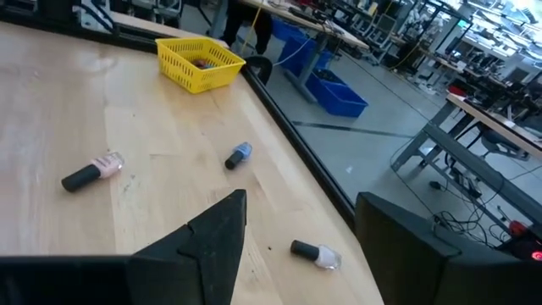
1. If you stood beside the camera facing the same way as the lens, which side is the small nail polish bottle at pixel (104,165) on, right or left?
left
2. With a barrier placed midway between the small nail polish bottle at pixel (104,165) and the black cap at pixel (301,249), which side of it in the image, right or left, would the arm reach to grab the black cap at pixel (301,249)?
right
